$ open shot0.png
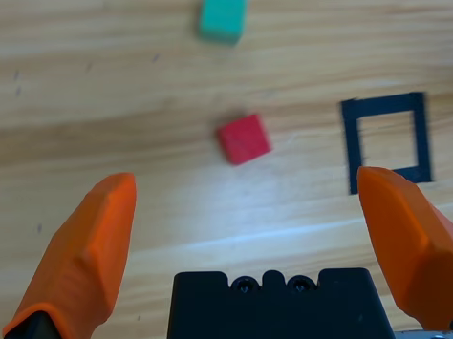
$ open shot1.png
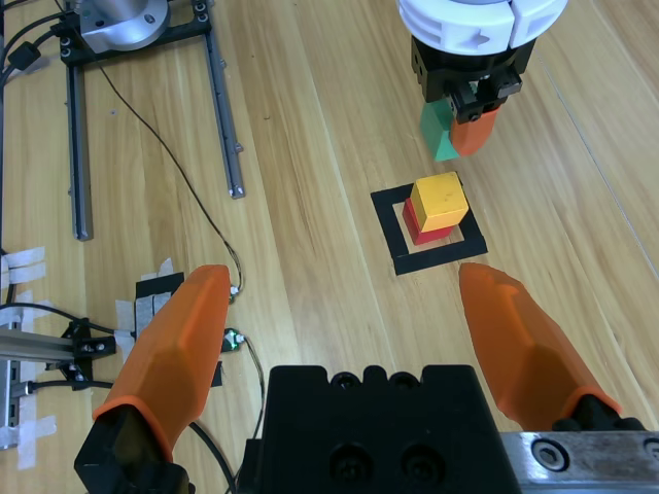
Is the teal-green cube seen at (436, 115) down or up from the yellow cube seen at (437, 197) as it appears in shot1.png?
Up.
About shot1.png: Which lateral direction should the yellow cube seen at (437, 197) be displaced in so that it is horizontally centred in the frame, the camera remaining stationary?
Left.
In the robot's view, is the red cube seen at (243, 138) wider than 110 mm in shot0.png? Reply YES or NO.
NO.
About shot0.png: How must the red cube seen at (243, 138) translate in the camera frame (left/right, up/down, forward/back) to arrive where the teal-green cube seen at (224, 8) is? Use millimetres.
Left: 18 mm, up: 121 mm, back: 6 mm.
